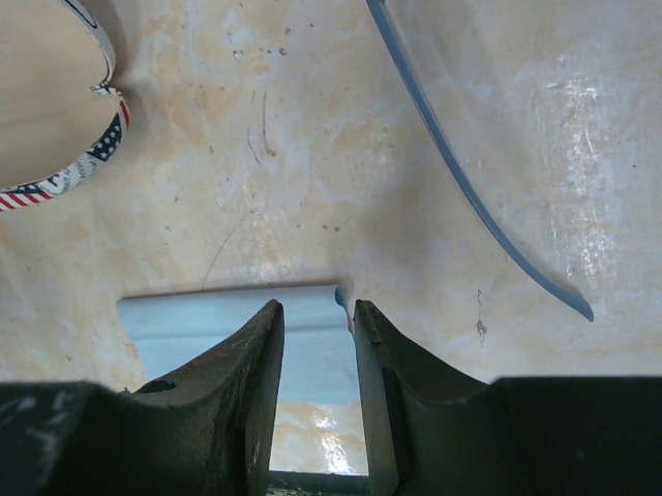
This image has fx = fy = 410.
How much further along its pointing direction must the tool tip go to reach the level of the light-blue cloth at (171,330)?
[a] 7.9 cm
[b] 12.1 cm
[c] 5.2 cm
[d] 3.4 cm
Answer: [d]
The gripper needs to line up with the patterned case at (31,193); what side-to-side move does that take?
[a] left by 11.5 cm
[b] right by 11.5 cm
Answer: [a]
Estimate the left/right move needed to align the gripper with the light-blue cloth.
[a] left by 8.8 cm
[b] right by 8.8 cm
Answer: [a]
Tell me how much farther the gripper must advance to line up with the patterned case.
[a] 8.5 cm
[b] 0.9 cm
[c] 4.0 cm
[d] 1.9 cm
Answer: [c]
